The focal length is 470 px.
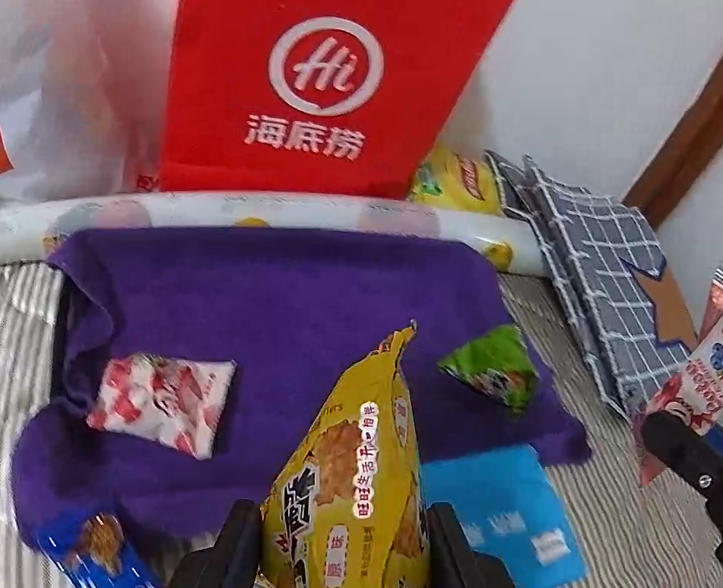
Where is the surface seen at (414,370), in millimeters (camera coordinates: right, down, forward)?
(39, 55, 338)

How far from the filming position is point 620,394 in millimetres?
383

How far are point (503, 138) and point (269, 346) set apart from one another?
420 millimetres

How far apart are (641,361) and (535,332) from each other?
0.403 feet

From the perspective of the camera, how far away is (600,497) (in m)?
0.314

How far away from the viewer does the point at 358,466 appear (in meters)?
0.087

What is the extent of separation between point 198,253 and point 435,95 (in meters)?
0.227

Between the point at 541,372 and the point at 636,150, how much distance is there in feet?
1.638

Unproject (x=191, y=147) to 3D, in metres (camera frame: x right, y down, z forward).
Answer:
(-0.134, -0.124, 0.352)

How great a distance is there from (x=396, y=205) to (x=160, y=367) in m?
0.249

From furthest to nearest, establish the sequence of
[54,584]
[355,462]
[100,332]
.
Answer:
[100,332] → [54,584] → [355,462]

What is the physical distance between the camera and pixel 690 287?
60.7 centimetres

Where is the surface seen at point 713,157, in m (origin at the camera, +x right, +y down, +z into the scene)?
(0.539, -0.248, 0.558)

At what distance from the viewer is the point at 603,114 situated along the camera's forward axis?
1.825ft

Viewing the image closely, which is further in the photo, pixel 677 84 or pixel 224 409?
pixel 677 84

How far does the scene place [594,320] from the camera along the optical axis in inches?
16.39

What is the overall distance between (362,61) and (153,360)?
0.855 ft

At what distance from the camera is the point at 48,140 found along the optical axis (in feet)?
0.874

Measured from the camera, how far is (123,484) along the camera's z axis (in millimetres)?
201

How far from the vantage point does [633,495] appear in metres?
0.328

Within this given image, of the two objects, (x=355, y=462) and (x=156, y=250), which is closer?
(x=355, y=462)

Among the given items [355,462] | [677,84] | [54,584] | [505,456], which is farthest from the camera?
[677,84]

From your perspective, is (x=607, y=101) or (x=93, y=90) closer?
(x=93, y=90)
